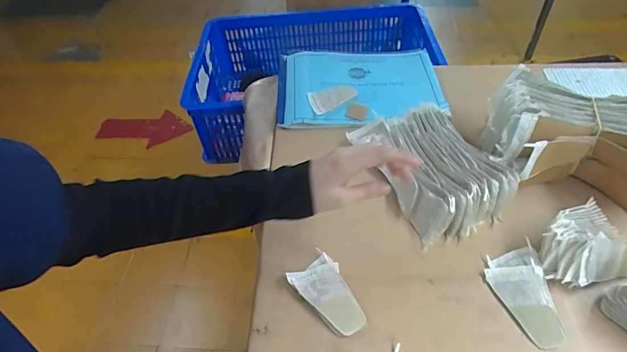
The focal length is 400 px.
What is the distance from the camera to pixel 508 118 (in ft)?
1.795

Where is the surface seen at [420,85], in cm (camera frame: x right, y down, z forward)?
(18.4, -15.6, 68.3)

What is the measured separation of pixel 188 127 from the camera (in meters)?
1.630

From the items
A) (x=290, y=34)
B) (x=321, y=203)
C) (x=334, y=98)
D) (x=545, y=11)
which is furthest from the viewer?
(x=545, y=11)

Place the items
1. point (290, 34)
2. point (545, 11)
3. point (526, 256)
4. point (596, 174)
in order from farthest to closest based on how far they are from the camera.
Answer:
point (545, 11) → point (290, 34) → point (596, 174) → point (526, 256)

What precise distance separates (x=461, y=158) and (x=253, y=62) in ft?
2.517

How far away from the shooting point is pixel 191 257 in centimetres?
128.0

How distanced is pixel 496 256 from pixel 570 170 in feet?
0.581

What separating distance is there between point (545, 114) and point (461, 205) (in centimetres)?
16.4

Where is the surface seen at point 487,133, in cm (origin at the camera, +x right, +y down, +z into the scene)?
(26.6, -6.5, 60.8)

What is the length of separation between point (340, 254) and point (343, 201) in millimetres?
117

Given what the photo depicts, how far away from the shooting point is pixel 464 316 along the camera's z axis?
446mm

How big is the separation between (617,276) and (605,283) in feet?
0.052

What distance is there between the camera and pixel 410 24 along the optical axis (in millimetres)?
1029

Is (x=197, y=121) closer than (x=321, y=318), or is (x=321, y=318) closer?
(x=321, y=318)

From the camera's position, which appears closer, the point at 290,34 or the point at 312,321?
the point at 312,321

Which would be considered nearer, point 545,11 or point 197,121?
point 197,121

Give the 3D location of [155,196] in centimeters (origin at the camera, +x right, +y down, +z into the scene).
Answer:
(-16.9, 2.2, 42.6)

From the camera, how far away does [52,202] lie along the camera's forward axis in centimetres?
34.5

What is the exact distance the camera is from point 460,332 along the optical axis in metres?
0.433

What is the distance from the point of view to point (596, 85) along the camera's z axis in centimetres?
71.2

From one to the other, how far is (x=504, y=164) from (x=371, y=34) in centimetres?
65.3

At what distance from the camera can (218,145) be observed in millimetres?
947
